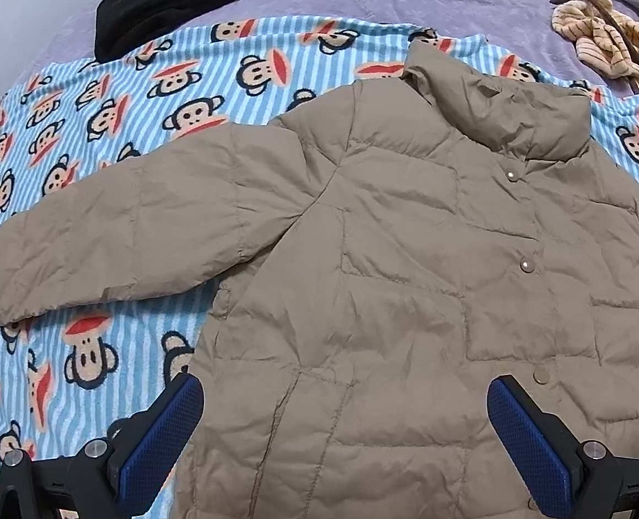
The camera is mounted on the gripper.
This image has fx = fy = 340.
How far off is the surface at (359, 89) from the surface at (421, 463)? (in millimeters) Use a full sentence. Going straight from the surface at (421, 463) to the surface at (359, 89) covers 330 millimetres.
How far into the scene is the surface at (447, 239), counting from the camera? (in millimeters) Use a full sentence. The surface at (447, 239) appears at a camera distance of 272 millimetres.
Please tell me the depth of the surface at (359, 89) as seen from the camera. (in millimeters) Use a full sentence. Measured from the camera, the surface at (359, 89) is 311 millimetres away.
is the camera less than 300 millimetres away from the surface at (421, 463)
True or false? True.
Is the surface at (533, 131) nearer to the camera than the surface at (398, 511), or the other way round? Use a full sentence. Comparing the surface at (398, 511) with the surface at (533, 131), the nearer to the camera is the surface at (398, 511).
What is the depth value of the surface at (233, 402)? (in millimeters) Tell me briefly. The depth of the surface at (233, 402) is 219 millimetres.
